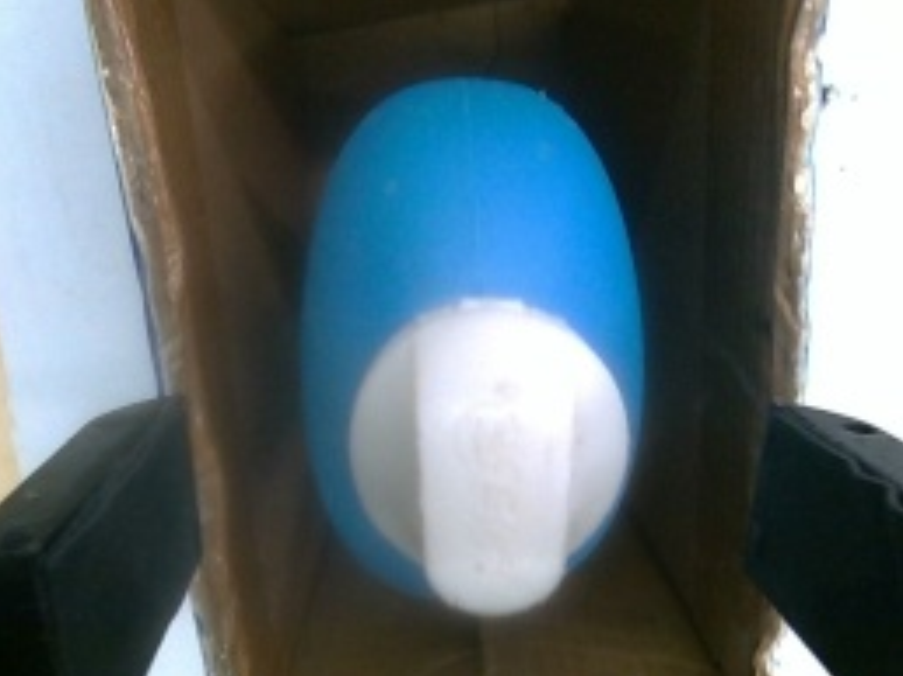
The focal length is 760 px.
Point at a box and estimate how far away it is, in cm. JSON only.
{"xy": [355, 674], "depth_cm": 15.3}
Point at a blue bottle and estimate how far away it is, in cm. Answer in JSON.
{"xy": [474, 352], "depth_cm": 8.2}
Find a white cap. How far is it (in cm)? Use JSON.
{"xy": [488, 436], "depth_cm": 7.9}
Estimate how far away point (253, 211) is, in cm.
16.6
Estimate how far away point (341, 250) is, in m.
0.108
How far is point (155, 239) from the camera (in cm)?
11.4
